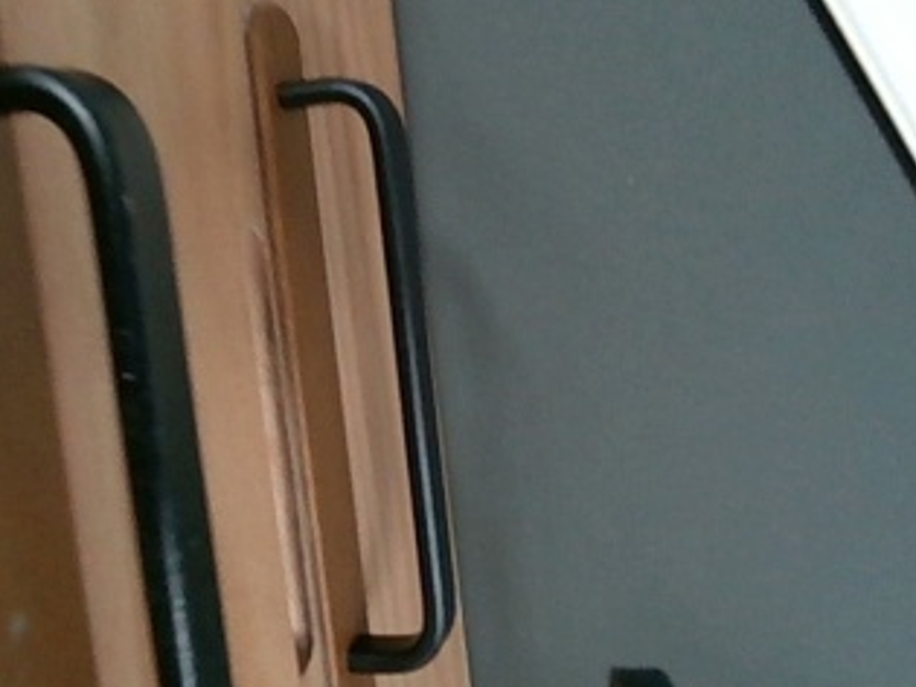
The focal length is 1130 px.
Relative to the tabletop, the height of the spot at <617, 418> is 0 millimetres.
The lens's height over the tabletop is 418 millimetres.
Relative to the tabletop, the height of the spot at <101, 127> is 271 millimetres.
